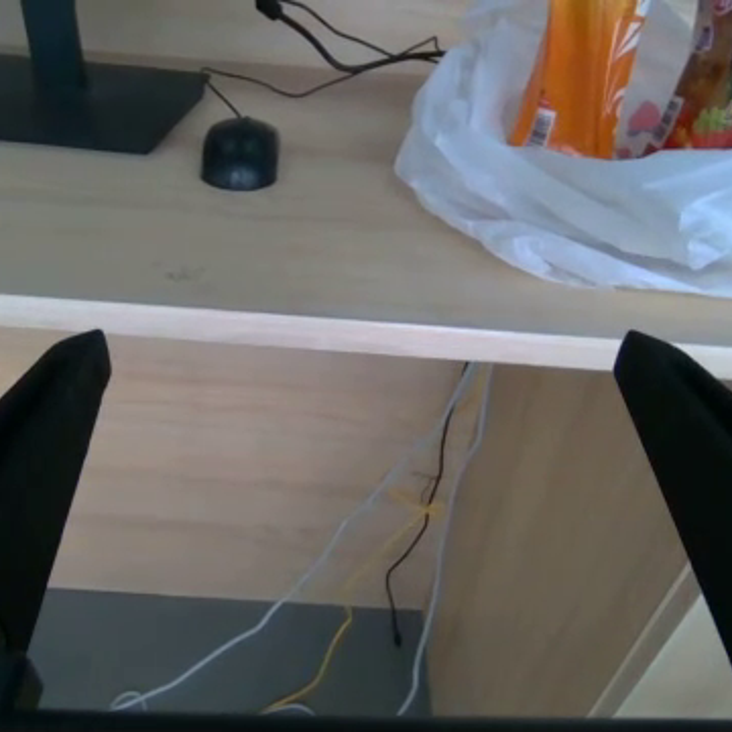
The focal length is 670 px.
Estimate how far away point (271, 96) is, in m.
0.60
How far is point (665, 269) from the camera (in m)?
0.34
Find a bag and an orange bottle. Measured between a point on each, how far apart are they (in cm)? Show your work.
Bag: at (706, 222), depth ≈ 26.8 cm
Orange bottle: at (570, 110), depth ≈ 42.6 cm
Difference across the image ≈ 11.1 cm
Depth difference = 42.6 - 26.8 = 15.8 cm
Straight-line distance = √(difference across the image² + depth difference²) = √(11.1² + 15.8²) = 19.3 cm
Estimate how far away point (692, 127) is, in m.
0.43
